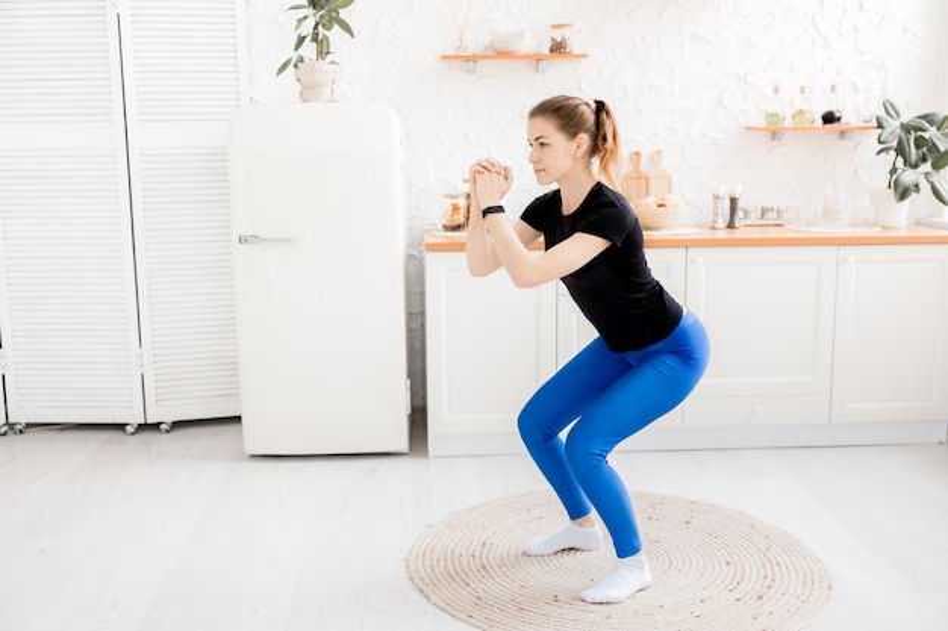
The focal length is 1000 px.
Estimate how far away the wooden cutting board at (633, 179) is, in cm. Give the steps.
Edges: (635, 151), (635, 202)
Physical size ≈ 21.1 cm
Size in the image = 202 − 151 = 51 px
Depth = focal length × physical size / size in the image = 1000 × 21.1 / 51 = 413.7 cm
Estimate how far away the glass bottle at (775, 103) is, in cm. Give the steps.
Edges: (775, 83), (775, 127)
Physical size ≈ 18.2 cm
Size in the image = 127 − 83 = 44 px
Depth = focal length × physical size / size in the image = 1000 × 18.2 / 44 = 413.6 cm
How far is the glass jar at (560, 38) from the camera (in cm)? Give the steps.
Edges: (560, 23), (560, 54)
Physical size ≈ 12.4 cm
Size in the image = 54 − 23 = 31 px
Depth = focal length × physical size / size in the image = 1000 × 12.4 / 31 = 400.0 cm
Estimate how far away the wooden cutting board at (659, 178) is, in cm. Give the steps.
Edges: (659, 150), (659, 200)
Physical size ≈ 20.4 cm
Size in the image = 200 − 150 = 50 px
Depth = focal length × physical size / size in the image = 1000 × 20.4 / 50 = 408.0 cm
